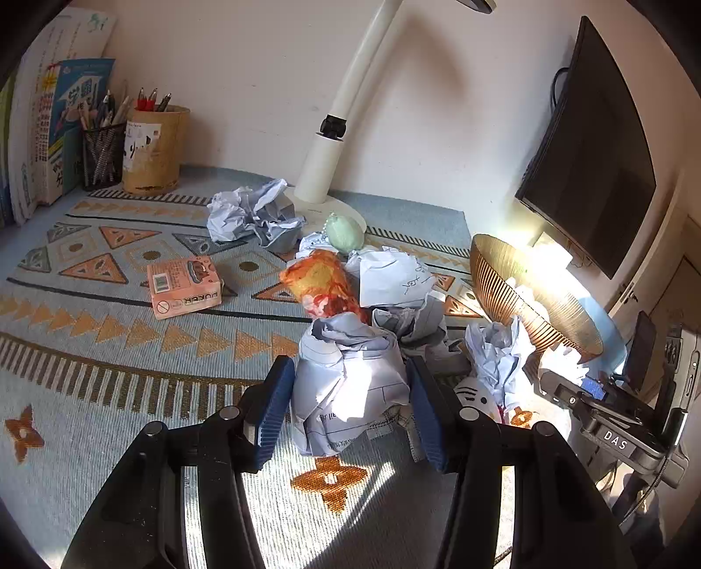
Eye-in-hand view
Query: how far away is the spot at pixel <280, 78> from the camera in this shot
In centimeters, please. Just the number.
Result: 29.9
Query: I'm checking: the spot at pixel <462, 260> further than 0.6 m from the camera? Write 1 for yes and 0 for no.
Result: 0
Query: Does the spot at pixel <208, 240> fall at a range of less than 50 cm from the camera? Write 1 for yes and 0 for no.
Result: 1
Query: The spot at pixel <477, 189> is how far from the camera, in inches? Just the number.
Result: 19.8
